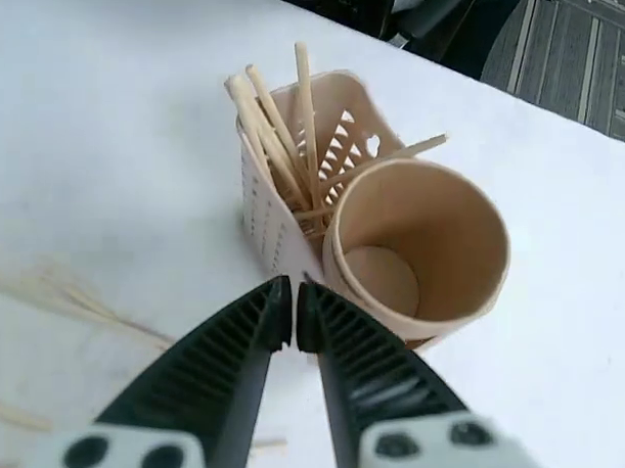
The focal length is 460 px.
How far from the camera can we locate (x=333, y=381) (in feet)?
0.322

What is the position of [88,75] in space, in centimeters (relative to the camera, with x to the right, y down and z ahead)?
(-19.1, -13.6, 40.0)

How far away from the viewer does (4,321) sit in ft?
1.061

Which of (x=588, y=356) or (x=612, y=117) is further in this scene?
(x=612, y=117)

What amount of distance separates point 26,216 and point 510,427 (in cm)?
40.1

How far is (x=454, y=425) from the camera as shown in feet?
0.262

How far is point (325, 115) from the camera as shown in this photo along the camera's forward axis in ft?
0.878

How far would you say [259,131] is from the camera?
0.764ft

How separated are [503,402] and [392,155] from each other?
0.767 feet

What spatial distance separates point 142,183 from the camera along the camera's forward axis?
374 mm

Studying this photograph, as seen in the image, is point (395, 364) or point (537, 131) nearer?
point (395, 364)

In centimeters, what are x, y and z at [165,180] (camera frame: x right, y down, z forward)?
(-11.9, -4.4, 37.8)

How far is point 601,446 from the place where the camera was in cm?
36.0

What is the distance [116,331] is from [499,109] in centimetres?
39.8

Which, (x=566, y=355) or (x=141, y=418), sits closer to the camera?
(x=141, y=418)

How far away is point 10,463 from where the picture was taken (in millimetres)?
296

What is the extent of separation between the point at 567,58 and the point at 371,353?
5.594 feet
